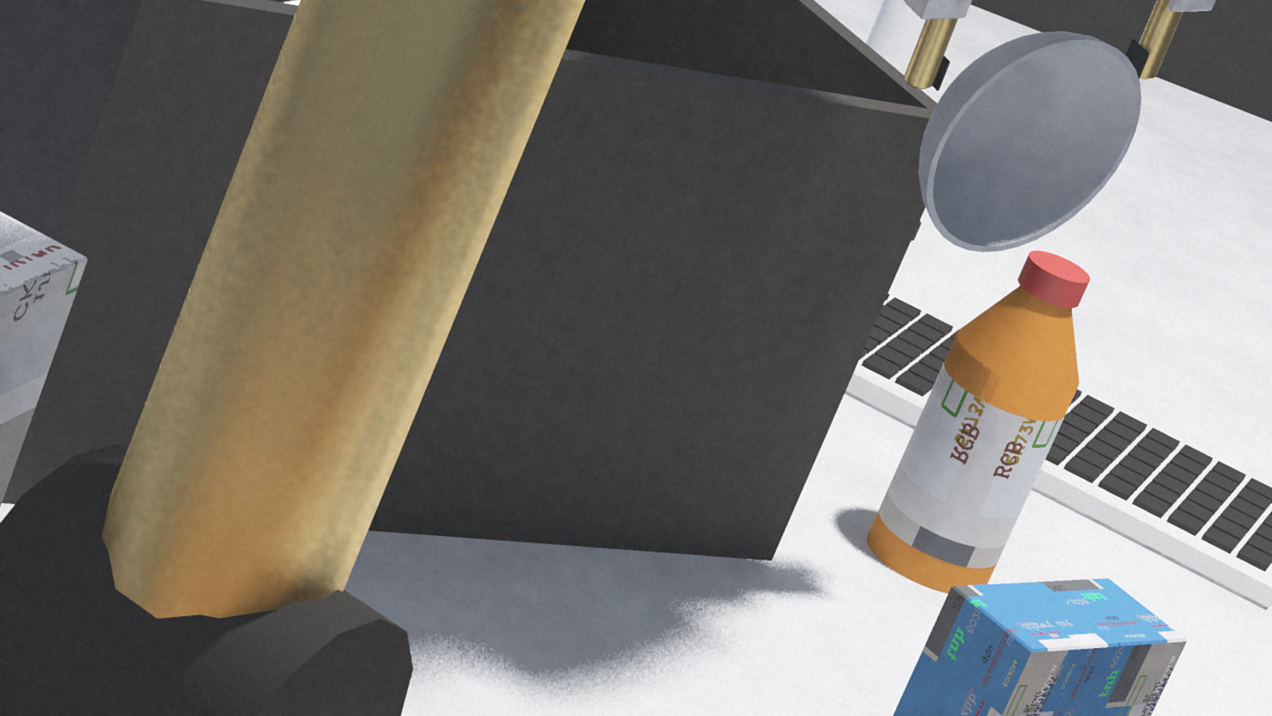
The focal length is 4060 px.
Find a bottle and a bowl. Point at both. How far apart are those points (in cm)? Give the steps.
Bottle: at (984, 432), depth: about 182.1 cm
Bowl: at (1027, 138), depth: about 172.2 cm
Gap in the image plane: about 12.7 cm
Depth gap = 182.1 - 172.2 = 9.9 cm
Straight-line distance = sqrt(gap in the image plane^2 + depth gap^2) = sqrt(12.7^2 + 9.9^2) = 16.1 cm
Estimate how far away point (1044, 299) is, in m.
1.81
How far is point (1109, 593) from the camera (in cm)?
140.6
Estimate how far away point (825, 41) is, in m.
1.79
